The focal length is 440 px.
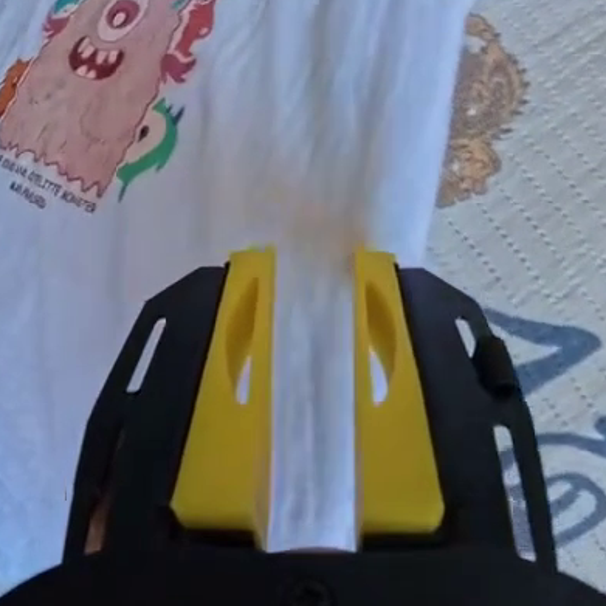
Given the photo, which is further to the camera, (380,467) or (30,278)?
(30,278)

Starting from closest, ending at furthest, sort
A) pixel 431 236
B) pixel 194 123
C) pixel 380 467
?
pixel 380 467
pixel 431 236
pixel 194 123

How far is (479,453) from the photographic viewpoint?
2.63 inches

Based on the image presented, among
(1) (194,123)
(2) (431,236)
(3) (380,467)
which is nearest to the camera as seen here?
(3) (380,467)

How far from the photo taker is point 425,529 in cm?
6.0

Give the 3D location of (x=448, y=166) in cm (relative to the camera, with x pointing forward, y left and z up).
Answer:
(16.3, -5.9, 5.4)

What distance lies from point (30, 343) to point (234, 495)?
0.671 feet

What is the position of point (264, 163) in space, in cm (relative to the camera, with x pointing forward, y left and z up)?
(18.3, 1.7, 6.0)

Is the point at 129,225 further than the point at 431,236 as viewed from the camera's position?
Yes

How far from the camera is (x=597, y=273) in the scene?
0.144 meters

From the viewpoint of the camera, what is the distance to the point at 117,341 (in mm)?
196

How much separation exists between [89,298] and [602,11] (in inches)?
11.38

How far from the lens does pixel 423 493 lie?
63 mm

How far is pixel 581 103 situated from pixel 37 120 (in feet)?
0.977

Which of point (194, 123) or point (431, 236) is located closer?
point (431, 236)

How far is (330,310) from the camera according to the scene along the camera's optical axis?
17.0 centimetres

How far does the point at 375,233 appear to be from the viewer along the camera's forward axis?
16.7cm

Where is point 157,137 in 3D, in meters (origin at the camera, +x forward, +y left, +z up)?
(0.200, 0.073, 0.081)

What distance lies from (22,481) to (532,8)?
364 millimetres

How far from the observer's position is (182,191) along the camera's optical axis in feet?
0.633

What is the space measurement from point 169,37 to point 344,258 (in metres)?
0.159

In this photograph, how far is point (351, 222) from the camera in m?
0.170

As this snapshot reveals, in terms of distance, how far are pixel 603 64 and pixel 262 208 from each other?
0.168 metres
